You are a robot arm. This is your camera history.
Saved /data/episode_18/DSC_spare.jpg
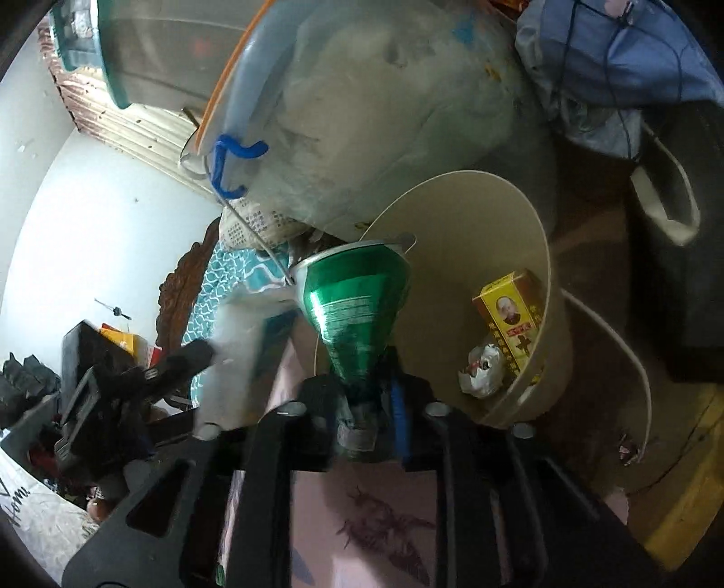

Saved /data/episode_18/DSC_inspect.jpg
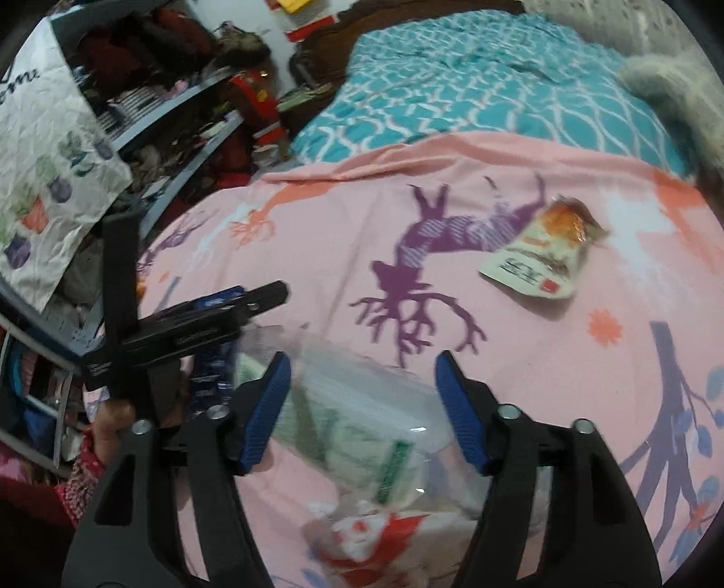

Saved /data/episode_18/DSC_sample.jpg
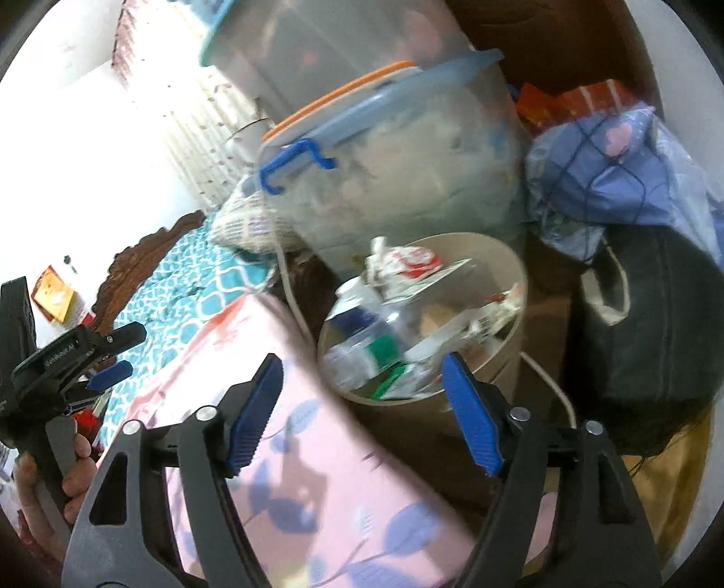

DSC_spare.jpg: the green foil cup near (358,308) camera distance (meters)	0.11
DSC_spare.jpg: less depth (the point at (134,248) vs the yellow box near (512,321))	yellow box near (512,321)
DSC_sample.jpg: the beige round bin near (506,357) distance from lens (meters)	0.19
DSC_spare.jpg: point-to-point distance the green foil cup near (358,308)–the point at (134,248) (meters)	2.69
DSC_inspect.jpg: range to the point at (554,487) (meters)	0.05
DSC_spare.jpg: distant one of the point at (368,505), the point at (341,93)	point at (341,93)
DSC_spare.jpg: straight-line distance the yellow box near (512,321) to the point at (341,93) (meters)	0.25
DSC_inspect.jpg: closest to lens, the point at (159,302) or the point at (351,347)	point at (351,347)
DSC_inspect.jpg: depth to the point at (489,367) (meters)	0.17
